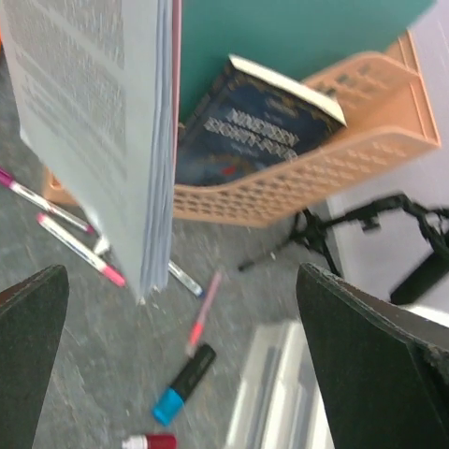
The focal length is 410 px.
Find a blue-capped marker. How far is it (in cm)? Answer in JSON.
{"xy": [169, 404], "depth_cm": 44.8}
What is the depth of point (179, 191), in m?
0.46
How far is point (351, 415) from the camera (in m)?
0.10
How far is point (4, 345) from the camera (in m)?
0.10
